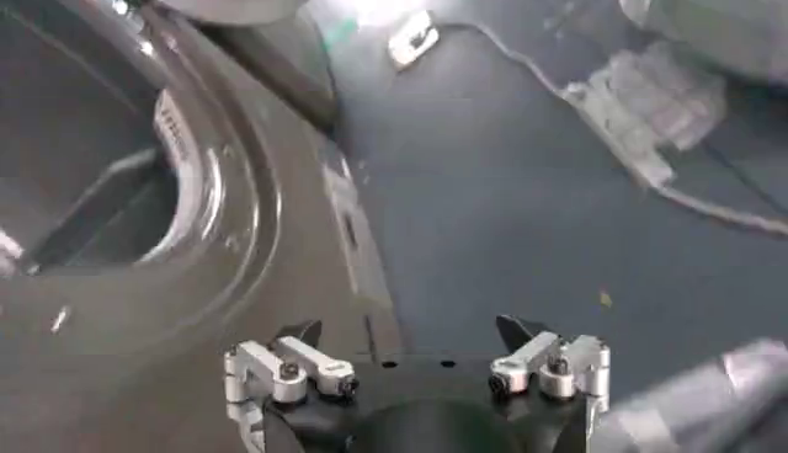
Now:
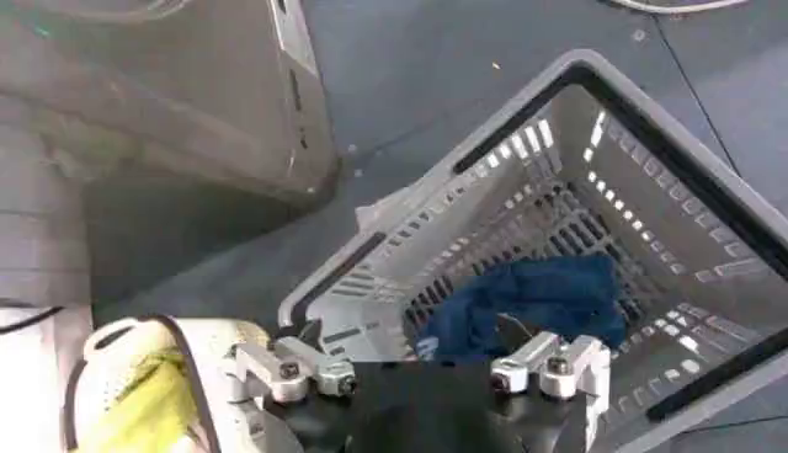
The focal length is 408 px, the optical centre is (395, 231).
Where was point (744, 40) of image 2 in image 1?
out of view
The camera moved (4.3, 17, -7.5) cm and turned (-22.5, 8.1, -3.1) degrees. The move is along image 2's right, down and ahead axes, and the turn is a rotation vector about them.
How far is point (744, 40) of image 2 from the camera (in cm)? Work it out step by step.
Match in image 1: out of view, so can't triangulate
Estimated depth ~ 58.0 cm
